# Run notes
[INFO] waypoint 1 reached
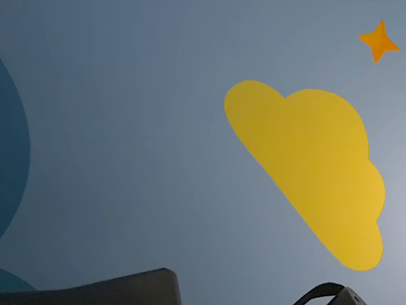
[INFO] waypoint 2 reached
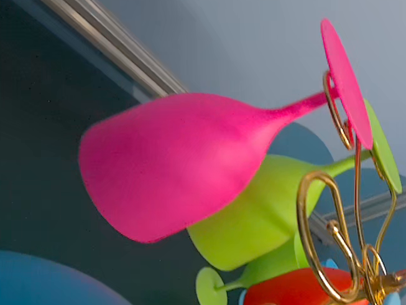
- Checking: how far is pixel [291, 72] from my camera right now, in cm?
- 65.3 centimetres.
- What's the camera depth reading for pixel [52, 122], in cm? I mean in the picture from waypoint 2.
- 54.7 centimetres.
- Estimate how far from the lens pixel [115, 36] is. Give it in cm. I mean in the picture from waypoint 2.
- 56.2 centimetres.
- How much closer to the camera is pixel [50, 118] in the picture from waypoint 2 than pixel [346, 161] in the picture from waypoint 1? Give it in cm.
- 11.9 centimetres.
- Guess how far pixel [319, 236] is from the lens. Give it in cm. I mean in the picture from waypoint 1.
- 67.6 centimetres.
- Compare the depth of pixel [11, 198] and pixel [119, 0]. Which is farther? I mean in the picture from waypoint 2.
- Pixel [119, 0].
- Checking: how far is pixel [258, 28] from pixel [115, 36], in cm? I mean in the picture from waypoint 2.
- 17.0 centimetres.
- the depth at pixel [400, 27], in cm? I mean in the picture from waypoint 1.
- 64.9 centimetres.
